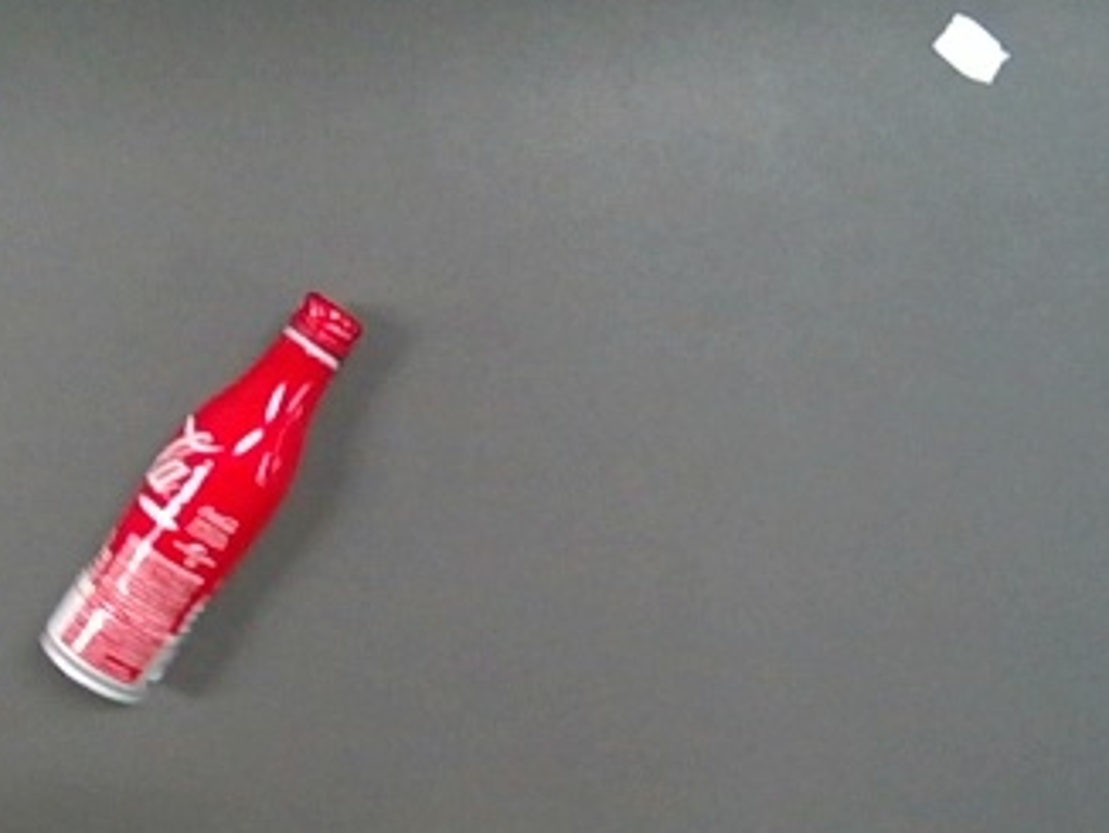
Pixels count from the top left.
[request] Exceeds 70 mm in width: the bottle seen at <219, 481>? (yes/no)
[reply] No
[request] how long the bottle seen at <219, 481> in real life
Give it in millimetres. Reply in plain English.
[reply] Based on the photo, the length of the bottle seen at <219, 481> is estimated at 187 mm.
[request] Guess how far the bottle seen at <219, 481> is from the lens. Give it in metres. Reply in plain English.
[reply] Relative to the camera, the bottle seen at <219, 481> sits at a depth of 0.526 m.
